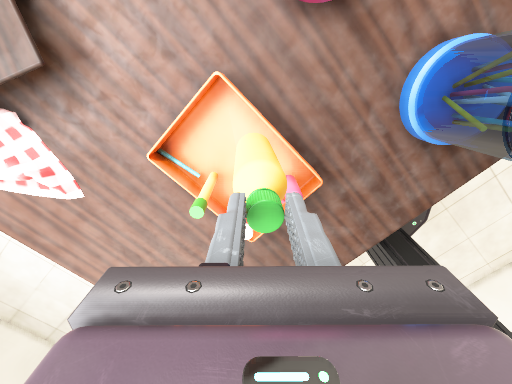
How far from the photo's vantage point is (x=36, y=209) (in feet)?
1.851

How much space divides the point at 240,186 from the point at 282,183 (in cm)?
3.7

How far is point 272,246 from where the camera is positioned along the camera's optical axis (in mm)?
612

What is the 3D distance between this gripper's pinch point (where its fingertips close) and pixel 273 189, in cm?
3.0

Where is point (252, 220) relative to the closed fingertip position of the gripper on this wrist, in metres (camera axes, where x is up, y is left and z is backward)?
(-0.011, 0.009, -0.002)

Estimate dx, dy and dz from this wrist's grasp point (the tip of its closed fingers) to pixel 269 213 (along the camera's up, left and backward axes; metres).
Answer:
(-0.006, -0.003, 0.000)

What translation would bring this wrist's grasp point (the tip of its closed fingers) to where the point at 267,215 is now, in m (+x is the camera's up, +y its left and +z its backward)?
(-0.008, -0.002, -0.001)

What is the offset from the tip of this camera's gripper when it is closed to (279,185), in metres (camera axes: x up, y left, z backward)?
(0.015, -0.014, -0.035)

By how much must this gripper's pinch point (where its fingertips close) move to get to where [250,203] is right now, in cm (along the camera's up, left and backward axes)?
(0.1, 1.1, -0.2)

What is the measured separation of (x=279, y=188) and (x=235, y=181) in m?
0.041

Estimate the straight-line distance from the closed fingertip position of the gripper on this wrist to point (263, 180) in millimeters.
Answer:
33

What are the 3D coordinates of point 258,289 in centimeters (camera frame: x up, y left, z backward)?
(-2.8, -0.1, -6.7)

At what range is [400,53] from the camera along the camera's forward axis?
1.417 ft

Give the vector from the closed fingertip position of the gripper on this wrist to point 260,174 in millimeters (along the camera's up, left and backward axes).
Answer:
(24, 3, -32)

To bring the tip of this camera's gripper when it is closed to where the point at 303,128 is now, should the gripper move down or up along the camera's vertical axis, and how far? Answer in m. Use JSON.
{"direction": "up", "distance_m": 0.143}

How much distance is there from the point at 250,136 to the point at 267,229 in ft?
0.569

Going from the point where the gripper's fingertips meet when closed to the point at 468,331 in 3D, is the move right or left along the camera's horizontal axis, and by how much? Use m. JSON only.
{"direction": "right", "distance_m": 0.044}

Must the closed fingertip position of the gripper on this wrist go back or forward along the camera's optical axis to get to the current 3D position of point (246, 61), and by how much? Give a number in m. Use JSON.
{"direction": "forward", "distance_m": 0.273}

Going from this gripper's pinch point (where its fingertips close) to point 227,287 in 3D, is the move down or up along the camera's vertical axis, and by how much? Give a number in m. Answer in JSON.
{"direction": "down", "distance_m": 0.019}

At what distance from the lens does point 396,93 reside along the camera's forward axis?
1.509 feet
